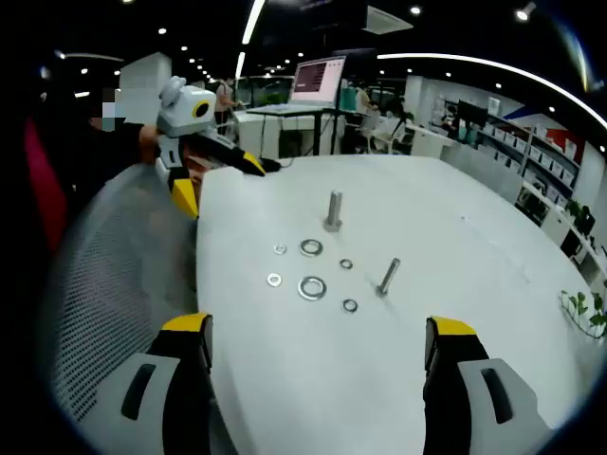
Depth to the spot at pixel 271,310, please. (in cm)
22.0 centimetres
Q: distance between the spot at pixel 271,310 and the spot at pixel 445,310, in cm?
23.4 centimetres
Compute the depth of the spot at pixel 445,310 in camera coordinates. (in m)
0.220 metres
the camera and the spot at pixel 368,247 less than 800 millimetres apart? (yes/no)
yes
